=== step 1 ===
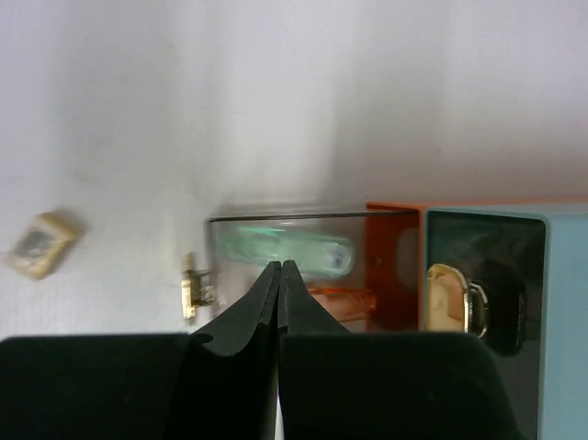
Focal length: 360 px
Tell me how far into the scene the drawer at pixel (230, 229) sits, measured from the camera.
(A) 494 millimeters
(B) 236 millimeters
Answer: B
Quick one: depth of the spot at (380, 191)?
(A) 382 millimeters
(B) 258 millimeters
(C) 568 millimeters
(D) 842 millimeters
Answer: B
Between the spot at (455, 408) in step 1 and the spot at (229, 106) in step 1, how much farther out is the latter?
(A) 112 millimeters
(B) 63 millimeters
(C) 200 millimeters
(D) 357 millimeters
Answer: C
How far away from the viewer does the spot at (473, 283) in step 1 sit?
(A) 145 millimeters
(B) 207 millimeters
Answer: A
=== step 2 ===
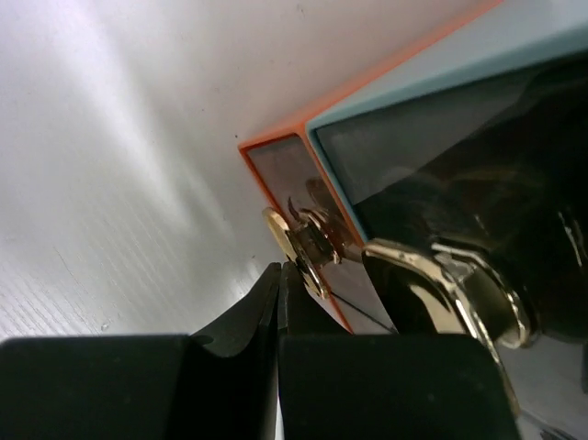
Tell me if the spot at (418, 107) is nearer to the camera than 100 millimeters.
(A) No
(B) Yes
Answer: B
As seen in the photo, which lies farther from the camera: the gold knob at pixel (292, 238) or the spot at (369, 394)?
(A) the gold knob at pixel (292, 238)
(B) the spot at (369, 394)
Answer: A
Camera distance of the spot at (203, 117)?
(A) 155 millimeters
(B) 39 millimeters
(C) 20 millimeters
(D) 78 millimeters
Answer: A
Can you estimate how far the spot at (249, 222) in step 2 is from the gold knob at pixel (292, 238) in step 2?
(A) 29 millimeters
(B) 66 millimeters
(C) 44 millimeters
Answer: C
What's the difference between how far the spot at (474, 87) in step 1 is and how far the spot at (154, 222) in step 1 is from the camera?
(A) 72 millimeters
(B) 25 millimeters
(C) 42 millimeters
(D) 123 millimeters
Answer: C
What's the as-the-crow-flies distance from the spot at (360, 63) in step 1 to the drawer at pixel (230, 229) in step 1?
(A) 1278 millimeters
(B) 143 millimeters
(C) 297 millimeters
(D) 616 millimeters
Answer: B
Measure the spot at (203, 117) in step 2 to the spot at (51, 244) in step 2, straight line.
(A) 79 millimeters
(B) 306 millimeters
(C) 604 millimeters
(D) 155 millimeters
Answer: A
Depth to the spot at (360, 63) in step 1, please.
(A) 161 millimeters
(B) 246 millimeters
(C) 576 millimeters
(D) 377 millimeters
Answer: B
